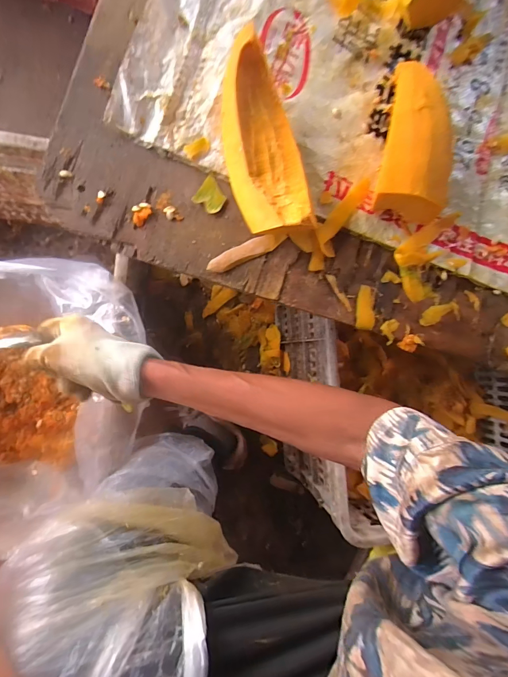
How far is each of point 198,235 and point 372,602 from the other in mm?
385

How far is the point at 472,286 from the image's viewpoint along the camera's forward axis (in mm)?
496

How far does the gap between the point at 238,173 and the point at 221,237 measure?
0.237ft

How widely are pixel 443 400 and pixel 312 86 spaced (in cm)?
54.2

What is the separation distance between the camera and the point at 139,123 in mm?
412

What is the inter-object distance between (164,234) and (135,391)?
187 mm

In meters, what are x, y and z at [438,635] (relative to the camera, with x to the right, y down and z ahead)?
(0.136, 0.220, 0.269)

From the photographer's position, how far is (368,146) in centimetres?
47.1

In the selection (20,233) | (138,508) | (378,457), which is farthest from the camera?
(20,233)

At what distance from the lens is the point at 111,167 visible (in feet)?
1.338

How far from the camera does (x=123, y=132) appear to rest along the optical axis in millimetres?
411

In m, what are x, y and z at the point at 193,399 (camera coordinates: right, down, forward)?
(-0.056, 0.057, 0.335)

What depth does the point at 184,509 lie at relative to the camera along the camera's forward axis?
41.8 centimetres

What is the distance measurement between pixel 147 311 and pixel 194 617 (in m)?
0.572

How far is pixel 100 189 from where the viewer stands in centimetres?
40.1

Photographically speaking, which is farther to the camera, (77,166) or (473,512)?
(77,166)

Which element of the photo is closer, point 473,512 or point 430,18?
point 473,512

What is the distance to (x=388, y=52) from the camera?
1.607 ft

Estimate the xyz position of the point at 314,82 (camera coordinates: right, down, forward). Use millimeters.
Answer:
(76, -321, 464)

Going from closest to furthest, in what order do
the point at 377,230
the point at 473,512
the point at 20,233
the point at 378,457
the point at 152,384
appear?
the point at 473,512 → the point at 378,457 → the point at 152,384 → the point at 377,230 → the point at 20,233

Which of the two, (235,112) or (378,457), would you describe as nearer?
(378,457)

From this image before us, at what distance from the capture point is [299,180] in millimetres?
414

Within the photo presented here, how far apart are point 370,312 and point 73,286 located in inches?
15.07
